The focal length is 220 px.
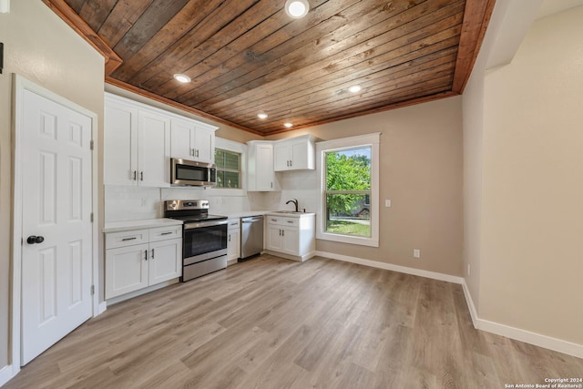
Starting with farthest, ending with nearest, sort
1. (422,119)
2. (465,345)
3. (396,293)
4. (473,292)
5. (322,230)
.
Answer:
(322,230)
(422,119)
(396,293)
(473,292)
(465,345)

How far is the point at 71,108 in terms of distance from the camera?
6.37 ft

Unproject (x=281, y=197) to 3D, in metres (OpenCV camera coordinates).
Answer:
(-0.24, 0.06, 4.92)

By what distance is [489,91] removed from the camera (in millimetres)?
1944

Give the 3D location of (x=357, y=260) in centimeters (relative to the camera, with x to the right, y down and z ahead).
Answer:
(118, 117, 390)

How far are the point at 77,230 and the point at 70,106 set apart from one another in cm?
112

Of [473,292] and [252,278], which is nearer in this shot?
[473,292]

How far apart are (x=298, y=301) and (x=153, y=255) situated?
1.88 meters

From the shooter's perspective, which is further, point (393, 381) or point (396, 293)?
point (396, 293)

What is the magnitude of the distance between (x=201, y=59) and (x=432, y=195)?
3497 mm

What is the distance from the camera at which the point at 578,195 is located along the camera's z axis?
1.70 m

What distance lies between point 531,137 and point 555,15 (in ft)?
3.24

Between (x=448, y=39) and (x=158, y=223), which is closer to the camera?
(x=448, y=39)

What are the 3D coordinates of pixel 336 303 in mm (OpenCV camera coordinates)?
(519, 1259, 2508)

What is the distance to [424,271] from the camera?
3.28m

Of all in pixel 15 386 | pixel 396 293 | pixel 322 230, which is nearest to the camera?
pixel 15 386

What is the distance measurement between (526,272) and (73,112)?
4.20 metres

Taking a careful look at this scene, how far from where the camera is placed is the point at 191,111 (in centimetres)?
379

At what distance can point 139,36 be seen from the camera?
2031mm

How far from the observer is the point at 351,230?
4121 millimetres

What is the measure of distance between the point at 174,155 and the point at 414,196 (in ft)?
12.2

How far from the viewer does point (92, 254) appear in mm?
2176

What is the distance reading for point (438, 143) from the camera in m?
3.17
